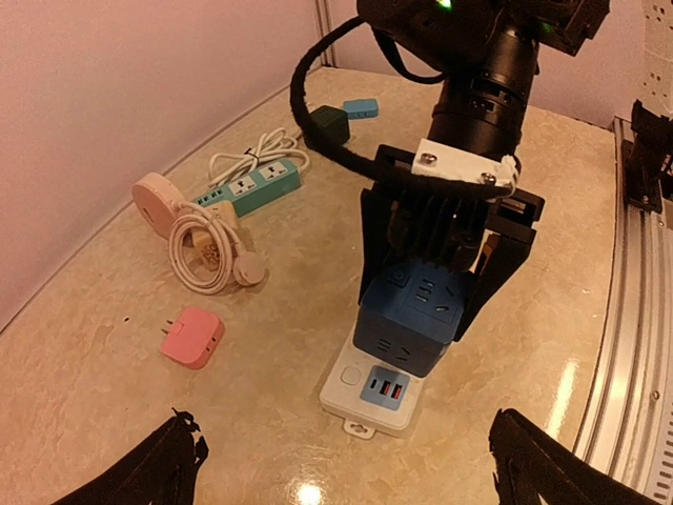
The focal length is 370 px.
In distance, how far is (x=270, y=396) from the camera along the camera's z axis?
0.331m

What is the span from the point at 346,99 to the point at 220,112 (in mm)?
265

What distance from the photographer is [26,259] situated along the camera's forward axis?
46.0 centimetres

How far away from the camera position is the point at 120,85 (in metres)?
0.507

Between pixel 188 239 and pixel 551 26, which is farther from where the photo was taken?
pixel 188 239

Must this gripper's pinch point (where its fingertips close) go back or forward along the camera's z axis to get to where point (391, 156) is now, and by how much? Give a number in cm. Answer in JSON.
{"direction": "forward", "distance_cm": 10.8}

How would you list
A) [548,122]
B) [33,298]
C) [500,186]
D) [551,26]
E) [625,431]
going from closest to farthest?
[500,186] → [551,26] → [625,431] → [33,298] → [548,122]

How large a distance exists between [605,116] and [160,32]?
0.905 meters

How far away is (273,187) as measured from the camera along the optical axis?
509mm

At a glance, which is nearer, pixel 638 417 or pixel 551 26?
pixel 551 26

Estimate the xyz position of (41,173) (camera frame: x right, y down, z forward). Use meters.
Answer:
(-0.463, -0.125, 0.443)

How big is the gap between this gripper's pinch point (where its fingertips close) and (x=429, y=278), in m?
0.145

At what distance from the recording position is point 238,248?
404 mm

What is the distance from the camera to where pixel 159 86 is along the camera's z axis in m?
0.572

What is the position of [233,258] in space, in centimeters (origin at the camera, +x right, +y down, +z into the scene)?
(-11.6, 0.6, 40.6)

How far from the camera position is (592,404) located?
27.4cm

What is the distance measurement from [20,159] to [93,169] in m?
0.136

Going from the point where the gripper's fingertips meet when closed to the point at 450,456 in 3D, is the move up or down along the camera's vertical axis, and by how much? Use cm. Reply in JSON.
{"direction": "down", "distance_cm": 12.1}

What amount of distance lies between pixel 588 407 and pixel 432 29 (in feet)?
1.110

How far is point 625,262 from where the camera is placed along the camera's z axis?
0.374 metres

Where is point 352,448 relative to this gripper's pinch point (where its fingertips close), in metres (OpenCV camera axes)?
(0.012, 0.117, 0.195)

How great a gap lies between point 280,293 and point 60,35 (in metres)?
0.513

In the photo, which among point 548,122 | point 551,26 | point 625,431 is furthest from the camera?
point 548,122

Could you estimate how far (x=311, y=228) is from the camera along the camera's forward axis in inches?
18.68

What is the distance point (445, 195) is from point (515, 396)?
26.8 cm

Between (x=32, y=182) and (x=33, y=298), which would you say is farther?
(x=33, y=298)

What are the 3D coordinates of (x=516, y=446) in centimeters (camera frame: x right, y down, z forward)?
(4.4, 4.8, 7.6)
